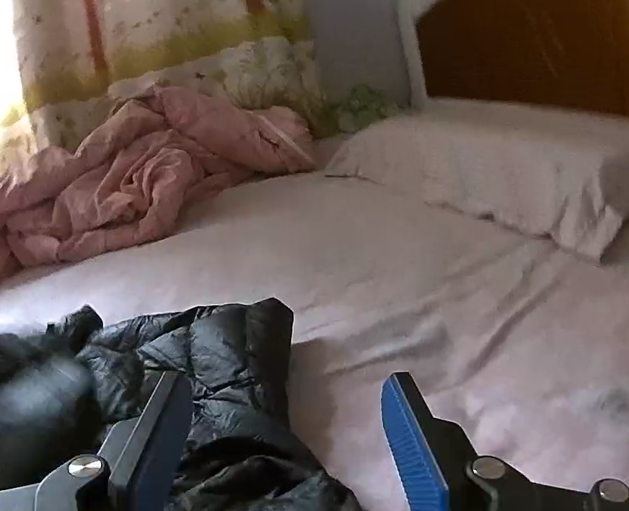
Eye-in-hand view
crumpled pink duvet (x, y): column 84, row 205
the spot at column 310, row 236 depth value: 61.8 centimetres
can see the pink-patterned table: N
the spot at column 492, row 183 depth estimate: 53.7 centimetres
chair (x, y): not in this picture
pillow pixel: column 527, row 169
